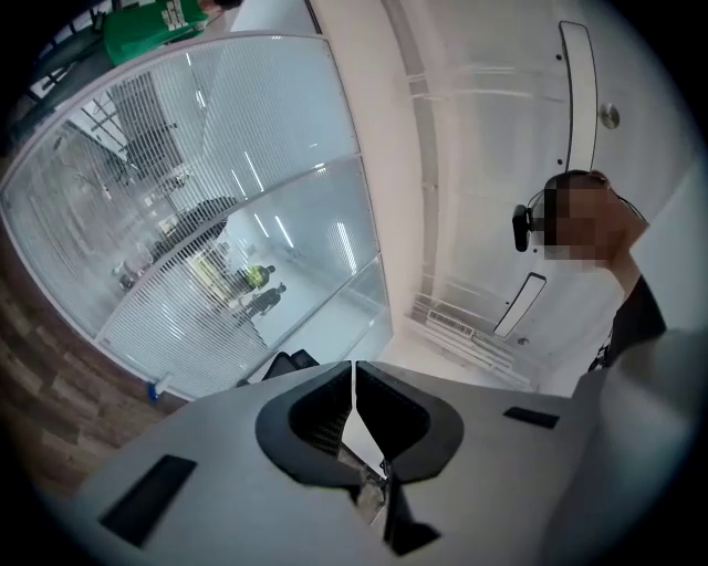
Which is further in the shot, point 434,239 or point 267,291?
point 434,239

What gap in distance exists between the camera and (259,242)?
2.969 ft

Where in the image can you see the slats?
(189,222)

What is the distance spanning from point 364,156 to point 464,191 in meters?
1.33

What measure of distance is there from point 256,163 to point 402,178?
4.984ft

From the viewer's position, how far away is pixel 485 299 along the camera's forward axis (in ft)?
7.52

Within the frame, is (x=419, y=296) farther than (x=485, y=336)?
Yes

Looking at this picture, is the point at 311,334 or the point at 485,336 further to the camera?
the point at 485,336

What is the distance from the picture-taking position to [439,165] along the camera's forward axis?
1.63 m

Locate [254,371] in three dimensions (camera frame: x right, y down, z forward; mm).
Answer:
(-800, 735, 1157)

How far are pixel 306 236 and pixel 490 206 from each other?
6.788ft

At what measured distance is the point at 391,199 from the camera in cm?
163.9

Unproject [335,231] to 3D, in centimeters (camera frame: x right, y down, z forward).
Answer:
(-13.7, -40.9, 130.1)

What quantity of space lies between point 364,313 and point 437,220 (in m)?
1.67

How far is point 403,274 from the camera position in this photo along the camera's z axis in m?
2.45

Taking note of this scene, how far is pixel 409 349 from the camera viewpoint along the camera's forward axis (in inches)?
121.41

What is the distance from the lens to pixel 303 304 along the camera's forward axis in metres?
1.32

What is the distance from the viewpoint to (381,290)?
2154 millimetres
